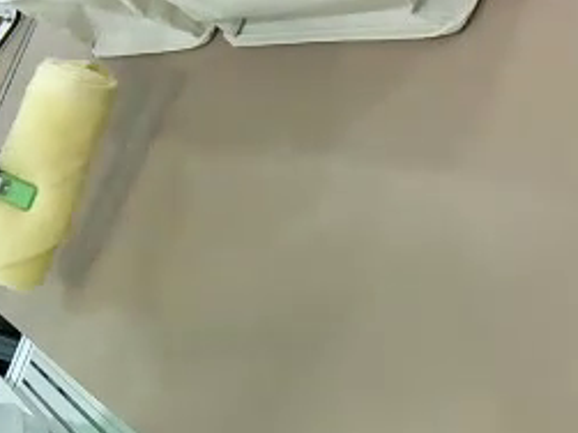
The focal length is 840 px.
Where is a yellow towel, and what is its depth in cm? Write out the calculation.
Location: (56, 134)
Edge pixels: (0, 284), (80, 63)
Apparent size = sqrt((80 - 0)^2 + (284 - 63)^2) = 235 px
True size: about 22.1 cm
Distance = focal length * true size / apparent size = 840 * 22.1 / 235 = 79.0 cm
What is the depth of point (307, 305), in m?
0.511
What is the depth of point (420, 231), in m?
0.455
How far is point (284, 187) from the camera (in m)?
0.566
